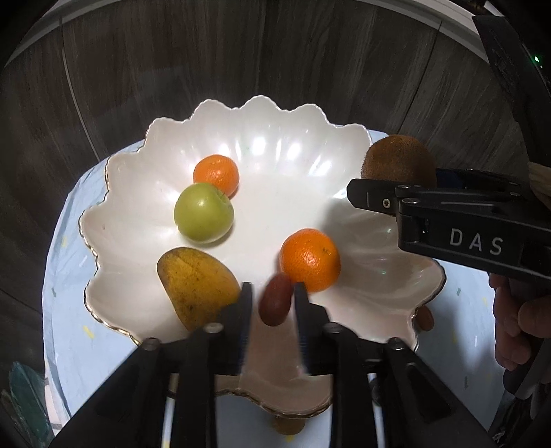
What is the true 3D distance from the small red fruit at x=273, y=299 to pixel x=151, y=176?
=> Best guess: 15.9 cm.
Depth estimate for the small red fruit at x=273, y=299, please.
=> About 10.7 cm from the camera.
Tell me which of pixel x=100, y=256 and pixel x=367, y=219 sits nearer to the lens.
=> I'd say pixel x=100, y=256.
